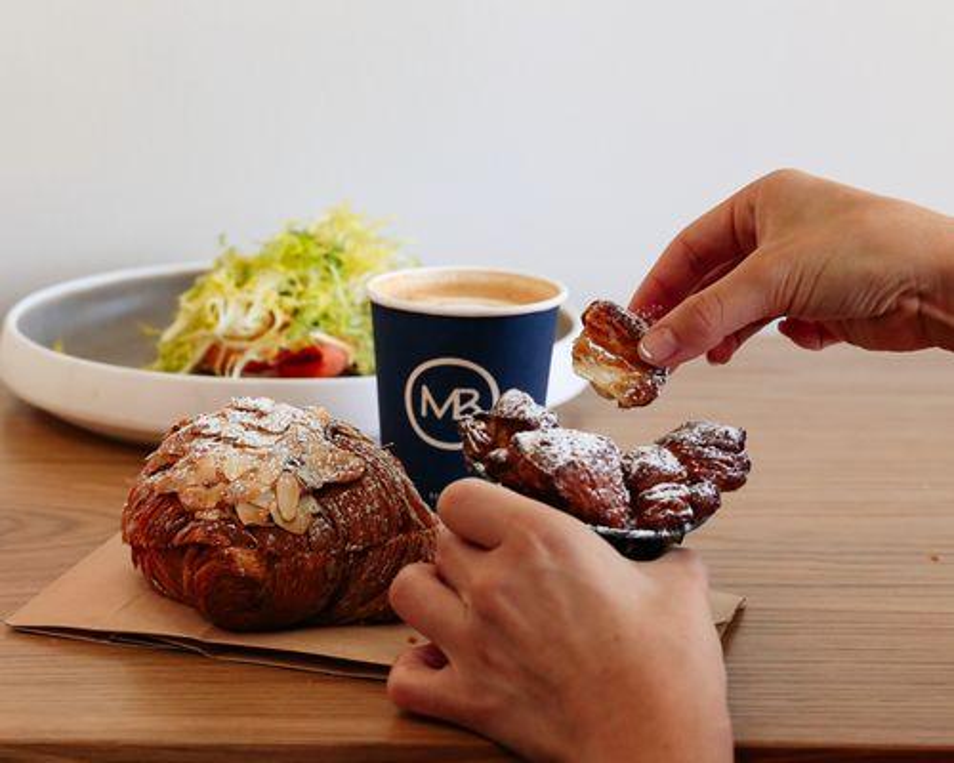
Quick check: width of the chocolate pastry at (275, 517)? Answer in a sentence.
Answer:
I'd put it at 11.9 cm.
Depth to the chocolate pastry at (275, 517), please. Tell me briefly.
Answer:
Roughly 78.5 cm.
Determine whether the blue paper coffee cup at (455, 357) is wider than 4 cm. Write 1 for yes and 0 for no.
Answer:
1
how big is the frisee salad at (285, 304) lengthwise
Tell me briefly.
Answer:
Roughly 14.8 cm at its longest.
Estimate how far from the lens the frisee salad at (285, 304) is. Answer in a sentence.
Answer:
That's 111.1 cm.
